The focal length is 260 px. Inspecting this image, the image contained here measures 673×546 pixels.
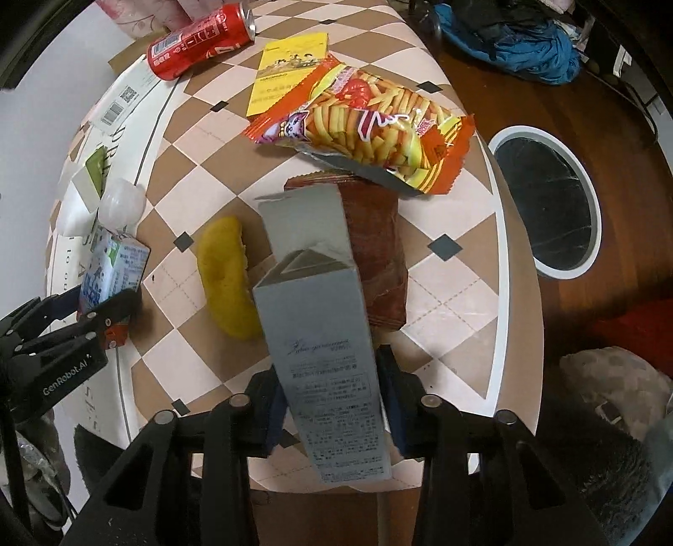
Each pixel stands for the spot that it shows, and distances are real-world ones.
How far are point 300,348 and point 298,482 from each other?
13.9 cm

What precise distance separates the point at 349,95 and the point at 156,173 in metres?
0.182

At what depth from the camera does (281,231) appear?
0.115 m

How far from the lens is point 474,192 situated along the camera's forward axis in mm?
146

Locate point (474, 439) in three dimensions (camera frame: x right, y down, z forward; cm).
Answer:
(4.3, 4.8, 6.1)

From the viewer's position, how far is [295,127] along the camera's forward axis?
133 millimetres

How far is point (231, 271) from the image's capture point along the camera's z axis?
0.152 meters

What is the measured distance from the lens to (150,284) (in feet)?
0.567

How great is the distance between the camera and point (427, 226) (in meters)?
0.144

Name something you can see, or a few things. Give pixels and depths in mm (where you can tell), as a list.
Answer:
- wooden floor (496, 87)
- bin (547, 269): 266 mm

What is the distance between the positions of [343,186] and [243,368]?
0.132 metres

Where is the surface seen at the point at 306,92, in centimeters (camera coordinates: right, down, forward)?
(-1.9, -12.9, 13.8)

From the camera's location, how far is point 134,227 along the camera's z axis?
181mm

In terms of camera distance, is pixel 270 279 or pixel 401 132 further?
pixel 401 132

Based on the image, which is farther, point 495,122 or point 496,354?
point 495,122

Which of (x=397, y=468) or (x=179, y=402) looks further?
(x=179, y=402)

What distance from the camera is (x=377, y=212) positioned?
0.459ft

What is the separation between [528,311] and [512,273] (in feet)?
0.097
